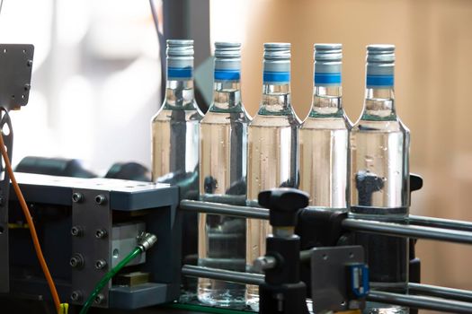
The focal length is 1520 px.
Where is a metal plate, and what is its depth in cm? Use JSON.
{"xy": [114, 187], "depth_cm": 168.5}
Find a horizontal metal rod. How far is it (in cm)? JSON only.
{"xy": [225, 209], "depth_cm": 164.8}
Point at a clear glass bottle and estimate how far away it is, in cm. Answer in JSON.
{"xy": [271, 147], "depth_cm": 164.8}
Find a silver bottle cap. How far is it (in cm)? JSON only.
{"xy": [380, 65], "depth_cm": 157.4}
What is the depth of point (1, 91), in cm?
172.1
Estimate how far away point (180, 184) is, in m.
1.73
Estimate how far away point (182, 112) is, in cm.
173.9
